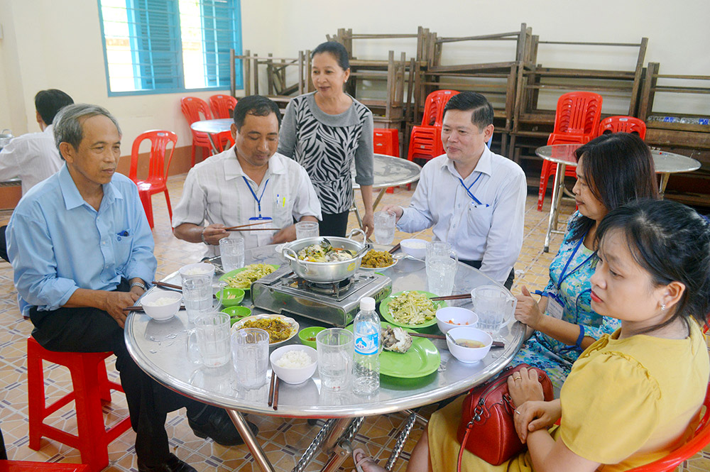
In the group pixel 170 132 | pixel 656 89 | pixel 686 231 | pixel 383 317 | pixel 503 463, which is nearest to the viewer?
pixel 686 231

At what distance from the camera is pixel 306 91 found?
7703mm

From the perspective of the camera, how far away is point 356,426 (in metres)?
2.00

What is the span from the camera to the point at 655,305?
1.15m

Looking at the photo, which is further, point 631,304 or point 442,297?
point 442,297

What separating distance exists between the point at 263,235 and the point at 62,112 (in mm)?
973

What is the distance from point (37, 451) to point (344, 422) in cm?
153

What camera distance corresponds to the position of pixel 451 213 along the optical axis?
101 inches

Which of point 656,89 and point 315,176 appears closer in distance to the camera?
point 315,176

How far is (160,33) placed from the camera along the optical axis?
274 inches

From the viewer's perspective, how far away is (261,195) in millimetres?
2404

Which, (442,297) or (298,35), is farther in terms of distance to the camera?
(298,35)

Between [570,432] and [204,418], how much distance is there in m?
1.56

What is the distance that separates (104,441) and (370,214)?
1837 millimetres

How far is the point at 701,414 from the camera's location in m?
1.30

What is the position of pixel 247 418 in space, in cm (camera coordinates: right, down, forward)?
(-52, 88, 237)

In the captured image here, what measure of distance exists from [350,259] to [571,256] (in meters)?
0.89

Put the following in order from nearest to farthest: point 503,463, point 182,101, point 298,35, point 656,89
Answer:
1. point 503,463
2. point 656,89
3. point 182,101
4. point 298,35

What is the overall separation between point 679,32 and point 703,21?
0.26m

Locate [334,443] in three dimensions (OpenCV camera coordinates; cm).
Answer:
(-7, 75, 177)

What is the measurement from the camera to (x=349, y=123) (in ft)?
9.65

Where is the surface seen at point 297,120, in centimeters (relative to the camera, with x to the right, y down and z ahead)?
(-34, -70, 295)

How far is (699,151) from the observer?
5852 mm
